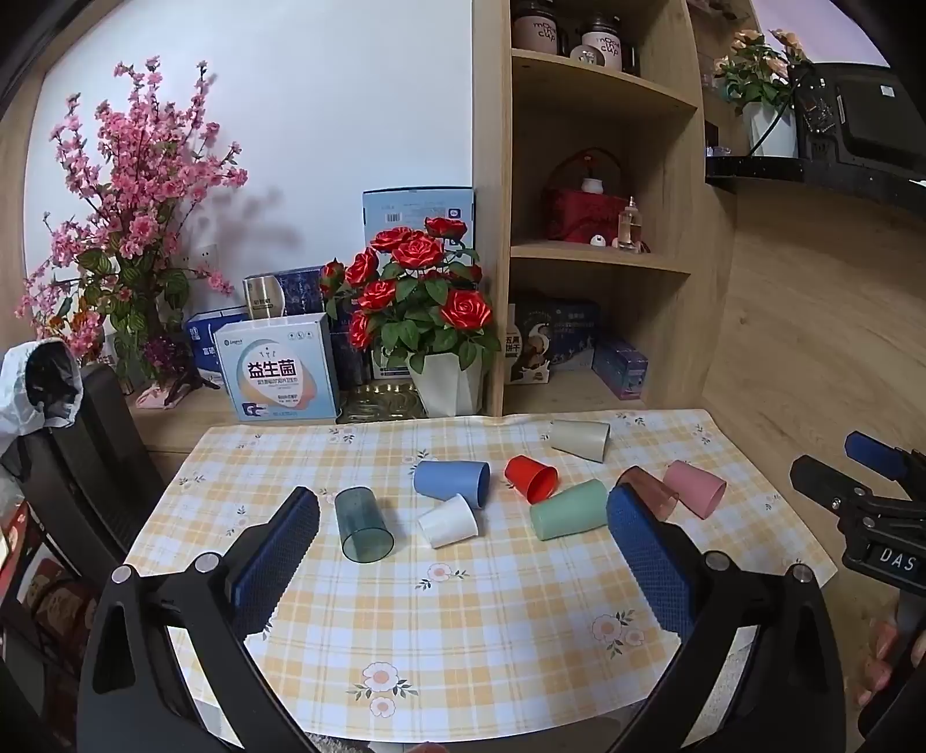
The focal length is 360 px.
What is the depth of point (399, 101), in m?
0.713
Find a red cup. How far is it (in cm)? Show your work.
Location: (535, 479)
Opposite edges: (518, 489), (543, 464)
Size in the image = sqrt((543 - 518)**2 + (489 - 464)**2) = 35 px
True size ~ 5.4 cm
Depth = focal length * true size / size in the image = 360 * 5.4 / 35 = 55.5 cm
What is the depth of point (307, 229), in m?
0.856
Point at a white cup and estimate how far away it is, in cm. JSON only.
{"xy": [448, 524], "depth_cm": 44.4}
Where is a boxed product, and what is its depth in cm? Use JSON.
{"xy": [278, 364], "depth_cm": 72.4}
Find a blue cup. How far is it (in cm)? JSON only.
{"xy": [438, 479], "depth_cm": 51.5}
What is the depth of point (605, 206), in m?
0.725
